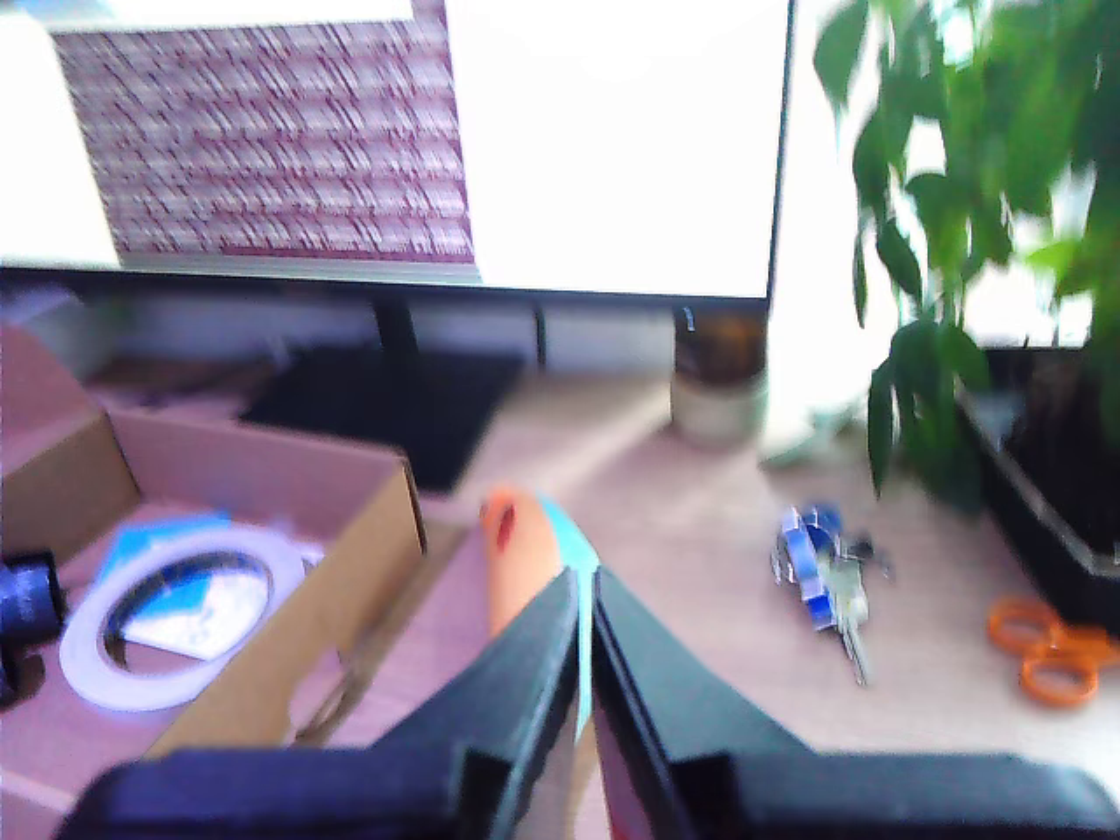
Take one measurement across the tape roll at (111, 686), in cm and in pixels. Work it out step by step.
Actual size ≈ 12.2 cm
Edge pixels: (92, 701), (249, 527)
Size in pixels = √((249 − 92)² + (701 − 527)²) = 234 px
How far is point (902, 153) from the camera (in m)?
0.429
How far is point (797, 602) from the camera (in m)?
0.417
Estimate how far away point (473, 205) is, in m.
0.459
